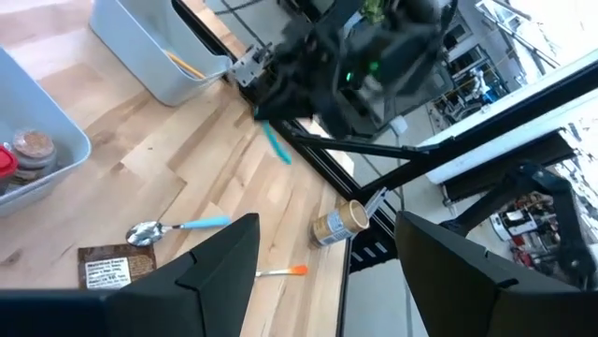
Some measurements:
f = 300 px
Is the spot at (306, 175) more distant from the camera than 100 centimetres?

no

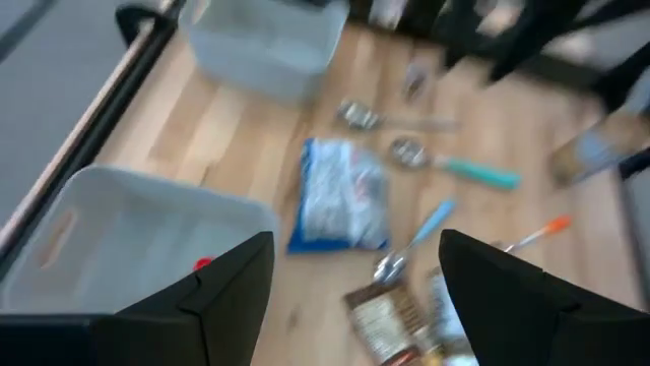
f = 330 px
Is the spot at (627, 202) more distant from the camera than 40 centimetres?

yes

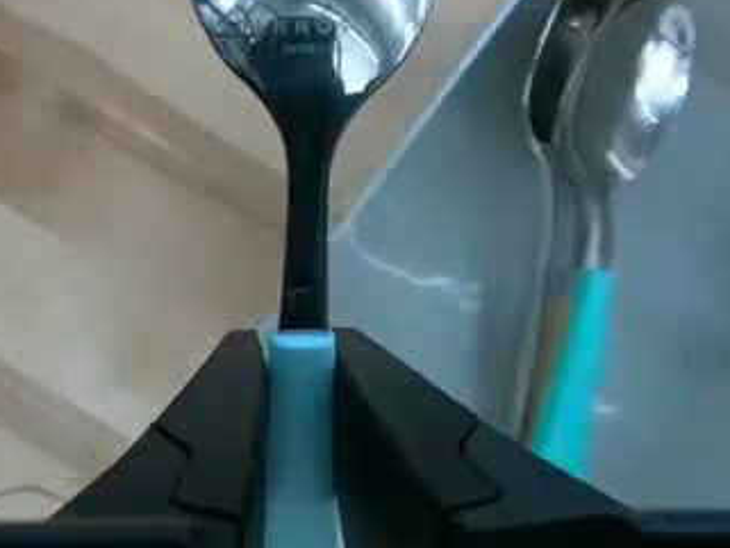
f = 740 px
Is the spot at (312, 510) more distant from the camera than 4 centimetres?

yes

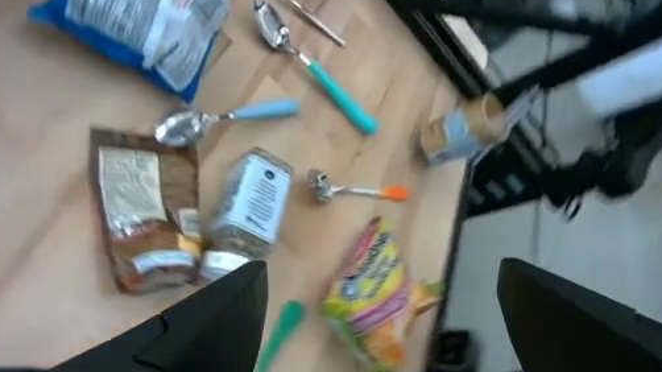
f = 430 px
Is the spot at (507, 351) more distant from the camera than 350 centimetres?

no

